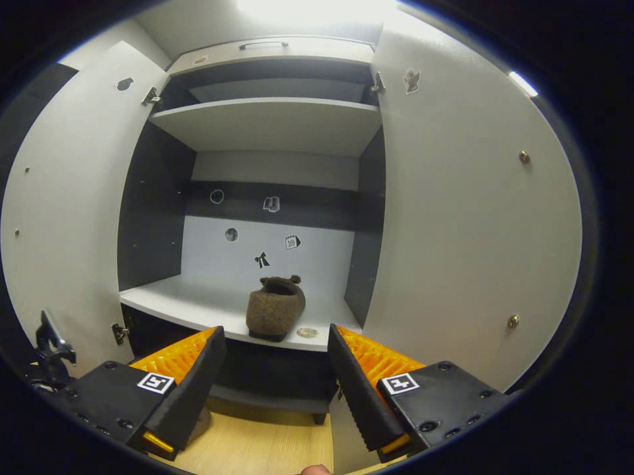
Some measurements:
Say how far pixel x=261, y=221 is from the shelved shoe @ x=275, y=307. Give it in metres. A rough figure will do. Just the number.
0.33
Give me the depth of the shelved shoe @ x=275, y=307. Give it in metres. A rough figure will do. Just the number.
0.27
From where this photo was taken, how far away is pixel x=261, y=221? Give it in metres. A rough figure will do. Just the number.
0.55
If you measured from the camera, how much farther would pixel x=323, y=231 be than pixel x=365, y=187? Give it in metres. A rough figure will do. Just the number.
0.08
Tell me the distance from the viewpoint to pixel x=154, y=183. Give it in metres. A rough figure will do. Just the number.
0.37
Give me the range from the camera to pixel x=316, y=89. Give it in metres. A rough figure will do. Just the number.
0.41
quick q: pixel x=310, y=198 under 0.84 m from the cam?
Yep
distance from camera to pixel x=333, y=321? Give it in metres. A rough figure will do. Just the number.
0.39
